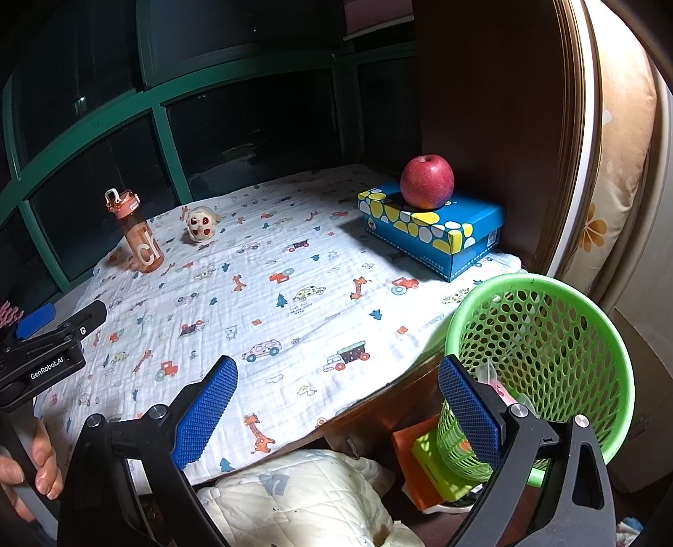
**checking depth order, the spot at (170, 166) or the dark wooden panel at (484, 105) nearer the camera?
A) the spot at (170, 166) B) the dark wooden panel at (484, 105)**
B) the dark wooden panel at (484, 105)

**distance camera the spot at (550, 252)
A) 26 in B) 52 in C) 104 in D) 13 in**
D) 13 in

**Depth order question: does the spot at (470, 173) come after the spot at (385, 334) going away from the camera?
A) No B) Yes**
B) Yes

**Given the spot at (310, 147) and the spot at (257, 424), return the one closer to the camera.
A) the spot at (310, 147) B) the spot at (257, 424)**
B) the spot at (257, 424)

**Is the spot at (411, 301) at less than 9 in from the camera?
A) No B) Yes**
A) No

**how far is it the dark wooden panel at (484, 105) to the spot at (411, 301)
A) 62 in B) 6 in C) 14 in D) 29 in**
C) 14 in

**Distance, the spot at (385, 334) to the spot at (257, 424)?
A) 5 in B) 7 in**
B) 7 in

